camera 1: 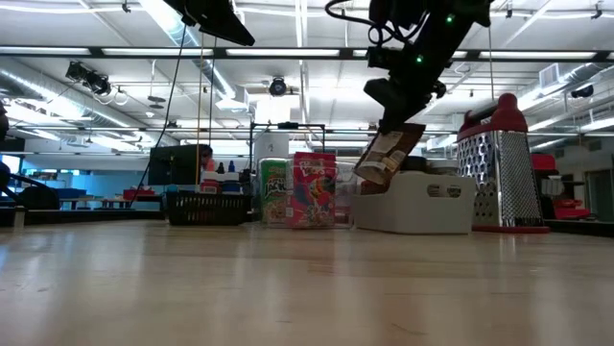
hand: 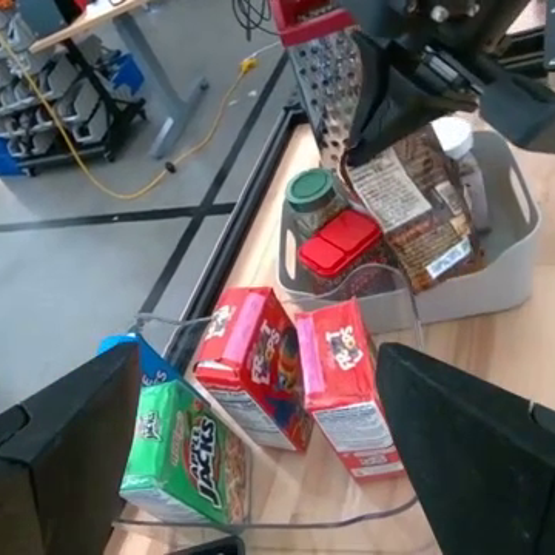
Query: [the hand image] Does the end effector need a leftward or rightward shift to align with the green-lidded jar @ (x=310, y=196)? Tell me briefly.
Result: To reach the green-lidded jar @ (x=310, y=196), the hand has to go right.
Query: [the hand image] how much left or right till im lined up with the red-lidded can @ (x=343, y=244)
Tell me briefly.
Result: The TCP must translate sideways to align with the red-lidded can @ (x=343, y=244), by 0.091 meters right.
